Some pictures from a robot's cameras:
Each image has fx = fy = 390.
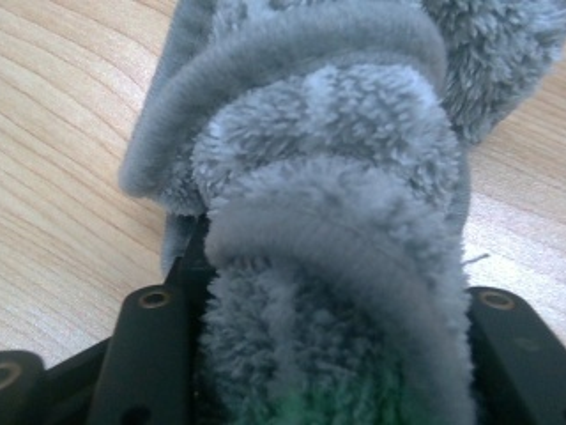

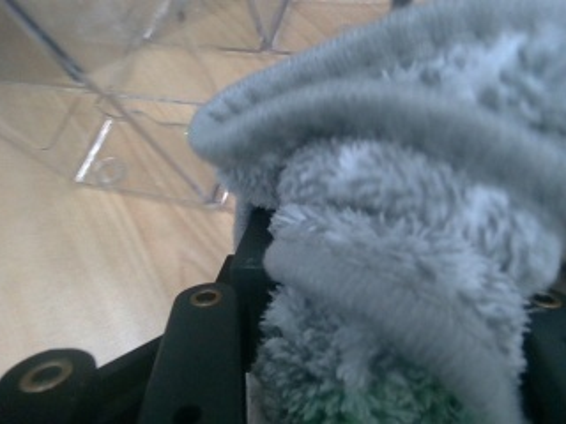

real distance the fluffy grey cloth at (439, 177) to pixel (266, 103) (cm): 3.5
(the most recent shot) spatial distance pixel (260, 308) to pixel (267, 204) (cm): 2.2
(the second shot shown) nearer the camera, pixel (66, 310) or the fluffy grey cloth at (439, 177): fluffy grey cloth at (439, 177)
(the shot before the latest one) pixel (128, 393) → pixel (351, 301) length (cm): 3.6
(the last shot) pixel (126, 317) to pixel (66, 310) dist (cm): 3.0
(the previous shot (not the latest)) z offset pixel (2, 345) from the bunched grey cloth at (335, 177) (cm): 5.2
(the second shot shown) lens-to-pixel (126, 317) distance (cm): 17.1
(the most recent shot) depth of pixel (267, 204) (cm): 8.4
